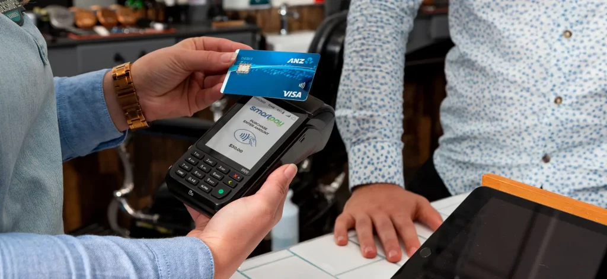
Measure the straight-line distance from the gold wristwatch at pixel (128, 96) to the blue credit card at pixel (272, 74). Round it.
19 centimeters.
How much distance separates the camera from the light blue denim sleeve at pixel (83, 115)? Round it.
86 centimeters.
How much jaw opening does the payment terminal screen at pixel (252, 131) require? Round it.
4 centimeters.
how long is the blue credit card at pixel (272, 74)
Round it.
8 centimeters.
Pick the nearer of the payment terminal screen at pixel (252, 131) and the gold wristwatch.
The payment terminal screen.
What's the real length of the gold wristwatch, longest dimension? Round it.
7 centimeters.
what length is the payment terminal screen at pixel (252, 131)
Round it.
7 centimeters.
